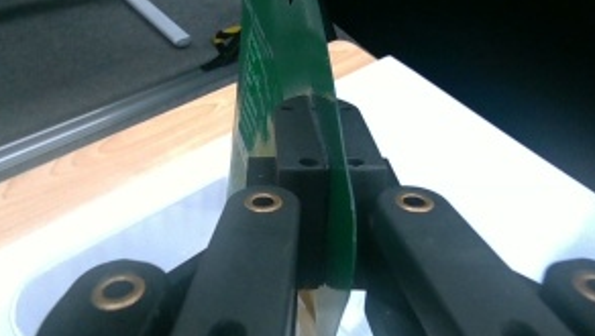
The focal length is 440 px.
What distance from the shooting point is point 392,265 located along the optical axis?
7.1 cm

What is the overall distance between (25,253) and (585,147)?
0.827 m

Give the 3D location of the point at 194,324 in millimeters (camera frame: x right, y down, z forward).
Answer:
(-12, 18, 53)

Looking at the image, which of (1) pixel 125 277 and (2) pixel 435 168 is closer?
(1) pixel 125 277

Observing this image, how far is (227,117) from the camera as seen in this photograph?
475 millimetres

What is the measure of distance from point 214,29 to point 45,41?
1.938 feet

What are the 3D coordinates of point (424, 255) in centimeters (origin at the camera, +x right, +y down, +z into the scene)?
(1.8, 1.2, 6.4)

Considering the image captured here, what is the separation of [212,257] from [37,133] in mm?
1312

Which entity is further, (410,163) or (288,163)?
(410,163)

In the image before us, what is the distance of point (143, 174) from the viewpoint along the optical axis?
0.406 m

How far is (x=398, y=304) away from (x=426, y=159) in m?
0.428

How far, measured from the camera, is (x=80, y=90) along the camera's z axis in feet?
4.326

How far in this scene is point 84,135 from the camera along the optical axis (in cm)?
121.2

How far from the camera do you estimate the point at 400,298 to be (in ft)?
0.234

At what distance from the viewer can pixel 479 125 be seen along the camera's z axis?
0.539 metres

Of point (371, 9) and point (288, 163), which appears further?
point (371, 9)

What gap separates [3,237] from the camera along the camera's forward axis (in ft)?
1.121
